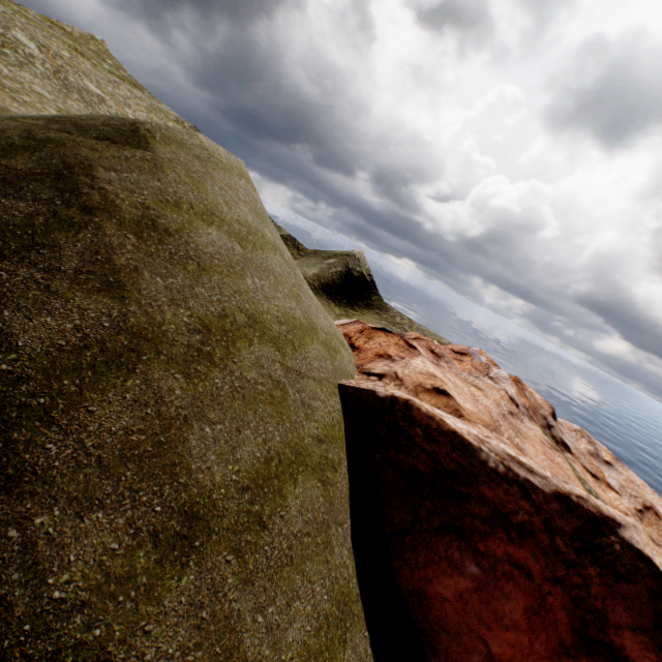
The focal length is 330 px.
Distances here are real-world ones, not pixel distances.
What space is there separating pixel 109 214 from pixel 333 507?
364 inches

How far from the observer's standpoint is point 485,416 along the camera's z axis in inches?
637

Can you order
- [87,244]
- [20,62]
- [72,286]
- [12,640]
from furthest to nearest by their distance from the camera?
1. [20,62]
2. [87,244]
3. [72,286]
4. [12,640]

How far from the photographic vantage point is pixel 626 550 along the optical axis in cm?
952

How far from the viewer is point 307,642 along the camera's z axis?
7051mm

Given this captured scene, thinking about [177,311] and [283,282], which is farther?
[283,282]

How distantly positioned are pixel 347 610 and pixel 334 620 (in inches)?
20.4

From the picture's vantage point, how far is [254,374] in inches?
333

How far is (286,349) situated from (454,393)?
8.00m

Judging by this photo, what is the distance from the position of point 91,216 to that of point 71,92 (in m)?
29.5

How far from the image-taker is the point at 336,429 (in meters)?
10.5

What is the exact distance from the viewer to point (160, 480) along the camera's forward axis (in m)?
6.05

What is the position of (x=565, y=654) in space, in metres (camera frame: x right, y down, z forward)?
(6.76, 9.32, 9.55)

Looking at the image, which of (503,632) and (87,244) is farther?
(503,632)

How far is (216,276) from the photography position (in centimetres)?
879

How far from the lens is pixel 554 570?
10.1 metres

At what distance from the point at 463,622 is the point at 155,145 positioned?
1672 cm

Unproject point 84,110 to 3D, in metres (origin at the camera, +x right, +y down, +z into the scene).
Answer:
(-19.59, -17.53, 26.28)

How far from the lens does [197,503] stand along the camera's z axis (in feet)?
20.7

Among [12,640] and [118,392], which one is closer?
[12,640]

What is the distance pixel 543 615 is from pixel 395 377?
8.19 metres

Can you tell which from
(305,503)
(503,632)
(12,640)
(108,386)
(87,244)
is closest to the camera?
(12,640)

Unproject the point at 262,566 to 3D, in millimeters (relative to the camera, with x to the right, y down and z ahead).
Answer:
(-1424, 4871, 6852)
